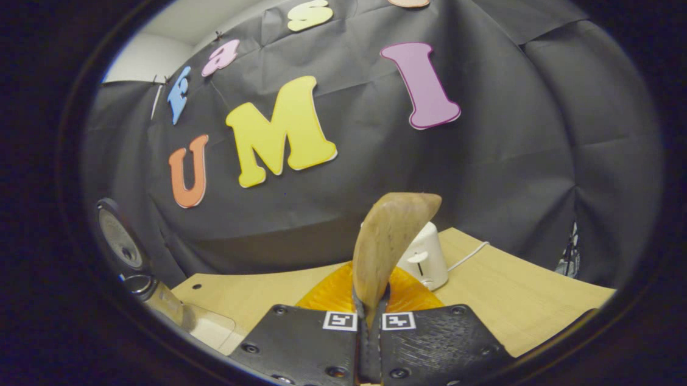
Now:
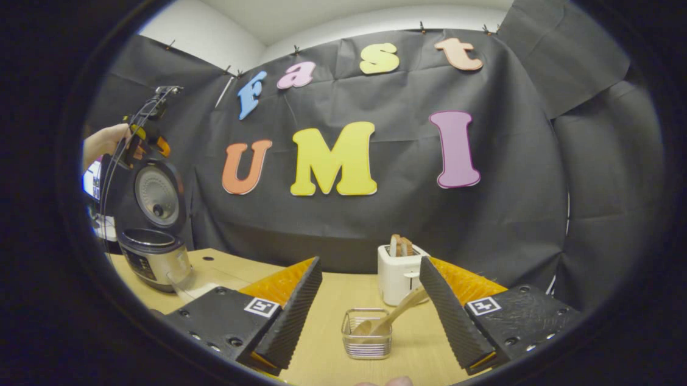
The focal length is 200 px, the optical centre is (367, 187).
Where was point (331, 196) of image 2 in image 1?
[285, 176]
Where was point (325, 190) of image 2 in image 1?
[276, 171]
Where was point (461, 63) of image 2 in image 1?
[404, 2]
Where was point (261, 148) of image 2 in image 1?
[199, 146]
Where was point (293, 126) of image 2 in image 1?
[224, 109]
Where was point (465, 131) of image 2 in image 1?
[427, 61]
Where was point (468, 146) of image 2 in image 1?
[436, 76]
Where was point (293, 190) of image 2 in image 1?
[243, 182]
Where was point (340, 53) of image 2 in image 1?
[265, 22]
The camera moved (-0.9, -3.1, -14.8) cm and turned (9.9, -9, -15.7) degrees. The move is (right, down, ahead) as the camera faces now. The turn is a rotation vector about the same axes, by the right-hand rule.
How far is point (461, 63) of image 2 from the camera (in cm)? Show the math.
In image 1: (404, 2)
Lens distortion: too large to triangulate
Estimated depth ≈ 66.5 cm
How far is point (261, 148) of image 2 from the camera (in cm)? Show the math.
In image 1: (199, 146)
Lens distortion: too large to triangulate
Estimated depth ≈ 85.0 cm
